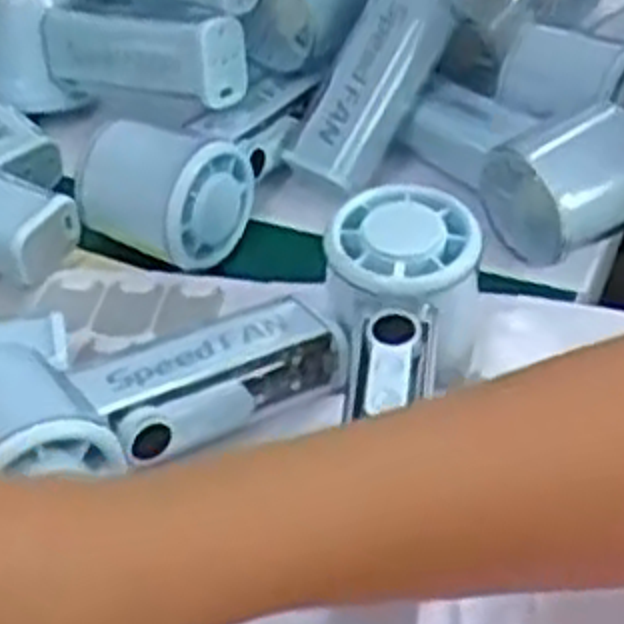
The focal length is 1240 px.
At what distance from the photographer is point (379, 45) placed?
58.4cm

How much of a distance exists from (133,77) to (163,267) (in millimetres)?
119

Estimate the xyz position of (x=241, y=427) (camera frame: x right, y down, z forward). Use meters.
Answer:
(-0.026, 0.042, 0.456)

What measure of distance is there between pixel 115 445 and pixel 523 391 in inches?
5.75

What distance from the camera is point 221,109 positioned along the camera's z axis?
1.929 ft

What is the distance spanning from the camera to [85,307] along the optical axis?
53.0 centimetres

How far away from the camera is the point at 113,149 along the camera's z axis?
54.8 cm

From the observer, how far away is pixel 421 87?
0.601 metres

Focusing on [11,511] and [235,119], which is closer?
[11,511]

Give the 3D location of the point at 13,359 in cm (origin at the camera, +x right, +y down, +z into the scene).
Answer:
(-10.4, 1.7, 44.0)

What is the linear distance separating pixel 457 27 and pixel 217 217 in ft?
0.503

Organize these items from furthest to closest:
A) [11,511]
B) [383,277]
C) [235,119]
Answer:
[235,119], [383,277], [11,511]

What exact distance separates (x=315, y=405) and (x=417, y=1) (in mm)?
219

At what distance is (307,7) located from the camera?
59.5 cm

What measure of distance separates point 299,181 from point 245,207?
0.141 ft

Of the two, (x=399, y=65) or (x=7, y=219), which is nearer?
(x=7, y=219)

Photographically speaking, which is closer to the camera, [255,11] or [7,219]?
[7,219]

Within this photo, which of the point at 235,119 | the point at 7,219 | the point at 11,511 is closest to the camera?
the point at 11,511

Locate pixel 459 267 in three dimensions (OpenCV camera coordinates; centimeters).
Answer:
(5.3, -1.6, 44.4)

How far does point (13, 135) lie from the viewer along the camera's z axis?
0.603 meters

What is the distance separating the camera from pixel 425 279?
442mm

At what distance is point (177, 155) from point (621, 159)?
0.623 feet

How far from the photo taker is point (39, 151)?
602mm
